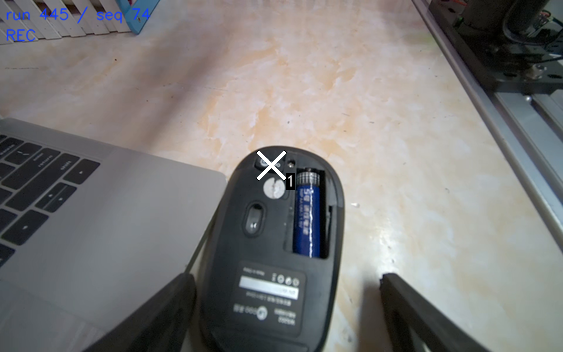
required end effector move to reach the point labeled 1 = 1 cm left, 5 cm up and 3 cm forward.
